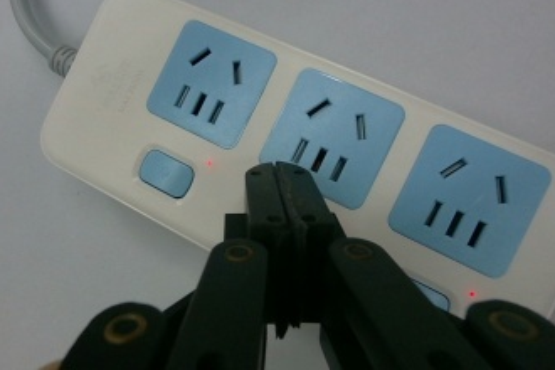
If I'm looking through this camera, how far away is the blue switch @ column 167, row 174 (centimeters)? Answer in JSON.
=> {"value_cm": 12}
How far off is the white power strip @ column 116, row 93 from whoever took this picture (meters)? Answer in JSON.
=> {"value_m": 0.12}
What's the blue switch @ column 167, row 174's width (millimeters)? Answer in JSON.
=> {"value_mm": 11}
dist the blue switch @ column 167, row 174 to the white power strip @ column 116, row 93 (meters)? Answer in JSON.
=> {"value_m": 0.03}
